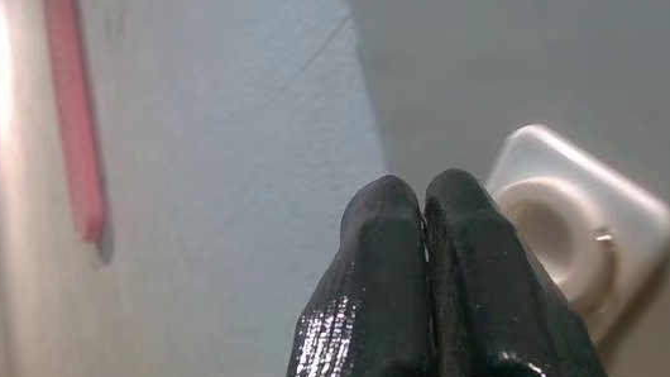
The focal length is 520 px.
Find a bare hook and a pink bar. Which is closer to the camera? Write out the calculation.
Bare hook: pixel (556, 228), depth ≈ 11.3 cm
Pink bar: pixel (76, 95), depth ≈ 47.3 cm
Comparison: 11.3 < 47.3
Answer: bare hook
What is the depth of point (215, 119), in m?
0.270
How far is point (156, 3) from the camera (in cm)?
33.0
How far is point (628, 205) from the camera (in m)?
0.105
